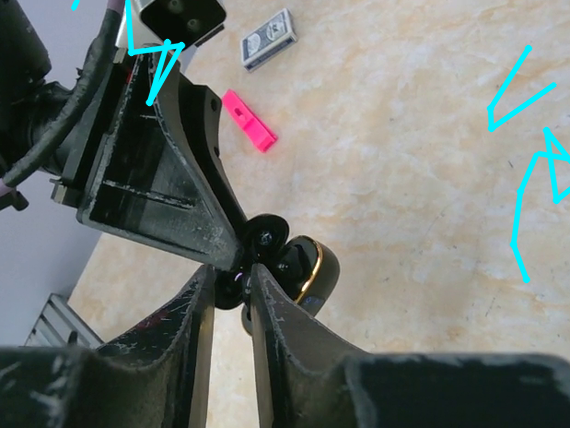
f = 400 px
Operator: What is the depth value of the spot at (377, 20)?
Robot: 51.9 centimetres
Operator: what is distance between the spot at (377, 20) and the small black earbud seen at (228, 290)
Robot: 45.7 centimetres
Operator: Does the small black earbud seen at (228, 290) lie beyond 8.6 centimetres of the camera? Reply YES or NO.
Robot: YES
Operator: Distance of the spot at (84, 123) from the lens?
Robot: 19.9 centimetres
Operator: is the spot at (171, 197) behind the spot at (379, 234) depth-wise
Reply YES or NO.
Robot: NO
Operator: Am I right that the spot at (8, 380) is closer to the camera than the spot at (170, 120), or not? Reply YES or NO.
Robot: YES
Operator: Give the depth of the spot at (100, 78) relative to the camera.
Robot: 16.7 centimetres
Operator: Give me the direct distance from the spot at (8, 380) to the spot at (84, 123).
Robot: 19.7 centimetres
